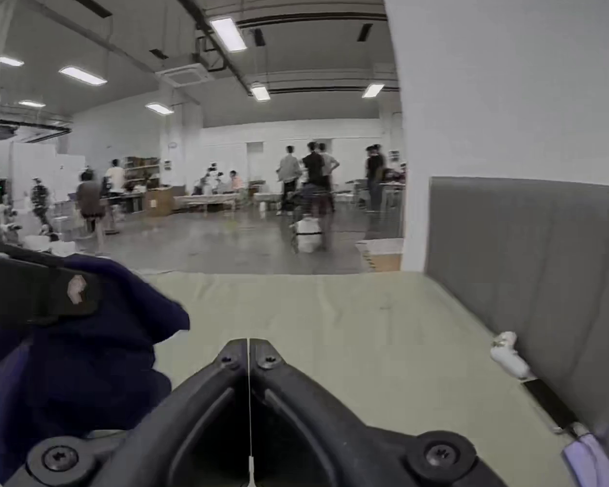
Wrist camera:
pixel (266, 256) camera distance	325.6 cm
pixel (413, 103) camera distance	122.9 cm
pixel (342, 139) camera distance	717.6 cm
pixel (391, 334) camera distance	65.8 cm
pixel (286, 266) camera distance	287.0 cm
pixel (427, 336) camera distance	63.9 cm
